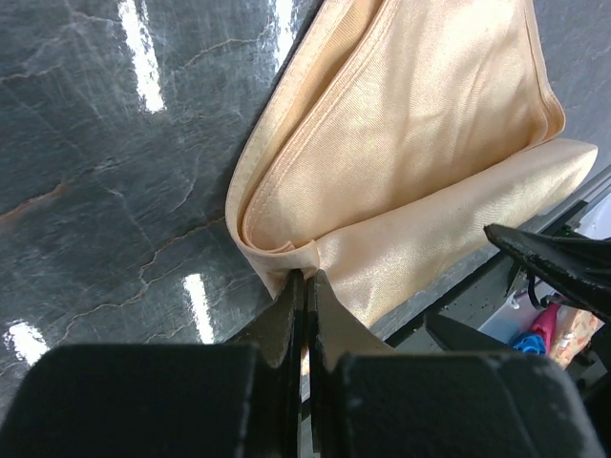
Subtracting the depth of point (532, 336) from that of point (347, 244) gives -22.6 inches.
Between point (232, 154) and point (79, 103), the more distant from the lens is point (232, 154).
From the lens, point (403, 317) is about 11.1 inches away.
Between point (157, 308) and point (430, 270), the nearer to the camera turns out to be point (157, 308).
